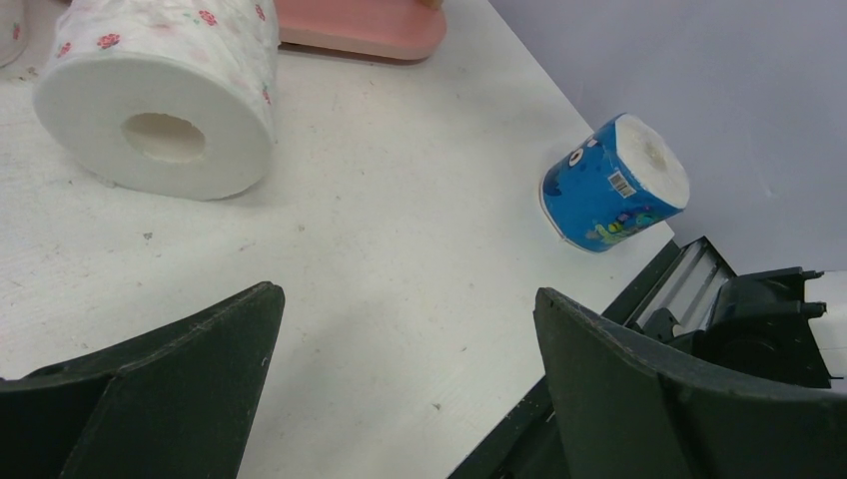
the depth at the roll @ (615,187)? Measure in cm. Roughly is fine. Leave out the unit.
39
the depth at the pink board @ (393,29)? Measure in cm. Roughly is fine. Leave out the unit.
44
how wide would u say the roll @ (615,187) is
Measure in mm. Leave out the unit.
136
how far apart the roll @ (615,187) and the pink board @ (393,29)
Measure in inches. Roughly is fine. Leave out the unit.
11
